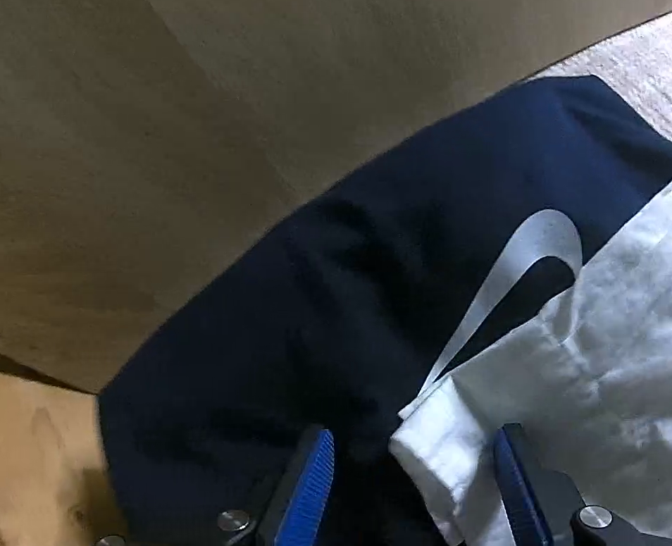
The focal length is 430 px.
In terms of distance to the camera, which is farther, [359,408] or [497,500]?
[359,408]

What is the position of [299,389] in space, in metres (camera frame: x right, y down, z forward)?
(-0.014, 0.041, 0.150)

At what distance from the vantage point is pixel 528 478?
0.253 feet

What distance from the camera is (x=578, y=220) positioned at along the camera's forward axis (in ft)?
0.440

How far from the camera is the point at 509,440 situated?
0.094 m

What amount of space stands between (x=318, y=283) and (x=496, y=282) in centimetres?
6.5

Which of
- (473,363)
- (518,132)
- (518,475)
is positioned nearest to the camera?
(518,475)

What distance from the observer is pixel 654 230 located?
106 millimetres

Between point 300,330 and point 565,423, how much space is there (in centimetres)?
9.6

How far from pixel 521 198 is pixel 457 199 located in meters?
0.024

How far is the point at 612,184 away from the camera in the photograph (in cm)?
14.0

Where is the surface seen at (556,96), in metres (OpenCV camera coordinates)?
(0.098, -0.086, 0.172)

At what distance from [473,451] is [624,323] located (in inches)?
2.19

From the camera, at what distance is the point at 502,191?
149 mm

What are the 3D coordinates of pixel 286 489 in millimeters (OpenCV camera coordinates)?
(-12, 45, 84)

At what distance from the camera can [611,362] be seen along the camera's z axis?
97 millimetres

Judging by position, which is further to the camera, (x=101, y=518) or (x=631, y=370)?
(x=101, y=518)

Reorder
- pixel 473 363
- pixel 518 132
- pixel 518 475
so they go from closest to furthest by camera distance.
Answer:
pixel 518 475 < pixel 473 363 < pixel 518 132

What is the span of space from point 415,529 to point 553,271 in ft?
0.300

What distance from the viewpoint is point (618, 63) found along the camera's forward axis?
0.728 feet

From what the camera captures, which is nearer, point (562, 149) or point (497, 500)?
point (497, 500)

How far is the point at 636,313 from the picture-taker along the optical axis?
3.88 inches

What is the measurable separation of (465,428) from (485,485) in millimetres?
17
